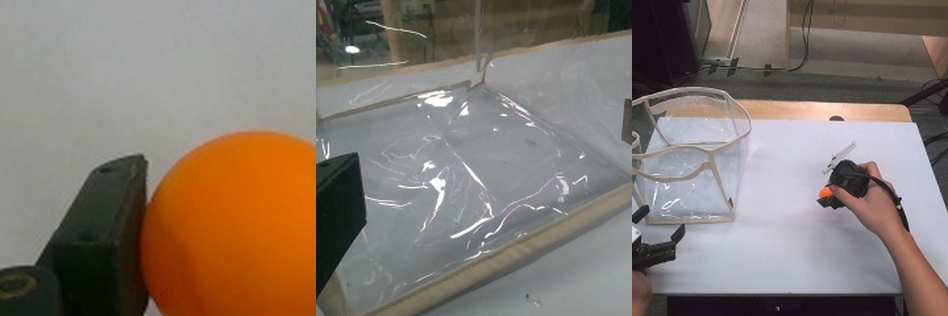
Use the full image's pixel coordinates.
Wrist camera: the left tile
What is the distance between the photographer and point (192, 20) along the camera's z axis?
0.574 ft

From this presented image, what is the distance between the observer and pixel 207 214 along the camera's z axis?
0.283 ft

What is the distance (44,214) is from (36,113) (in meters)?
0.033

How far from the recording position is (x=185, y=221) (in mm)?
88

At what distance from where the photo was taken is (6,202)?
6.75 inches

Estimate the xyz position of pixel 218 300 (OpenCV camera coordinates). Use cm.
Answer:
(1.0, 2.3, 8.4)

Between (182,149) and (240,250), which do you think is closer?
(240,250)

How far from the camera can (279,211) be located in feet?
0.274

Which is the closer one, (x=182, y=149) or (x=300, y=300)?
(x=300, y=300)

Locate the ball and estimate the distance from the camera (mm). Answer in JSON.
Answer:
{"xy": [257, 245], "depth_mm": 82}

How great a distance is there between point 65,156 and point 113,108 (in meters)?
0.022

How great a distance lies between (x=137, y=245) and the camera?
0.303 ft

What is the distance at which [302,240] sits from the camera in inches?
3.22

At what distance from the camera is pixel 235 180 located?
0.287ft

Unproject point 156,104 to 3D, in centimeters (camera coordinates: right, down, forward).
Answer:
(0.0, -1.7, 17.1)

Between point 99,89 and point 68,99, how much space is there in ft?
0.035

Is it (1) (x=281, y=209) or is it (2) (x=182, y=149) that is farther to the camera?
(2) (x=182, y=149)
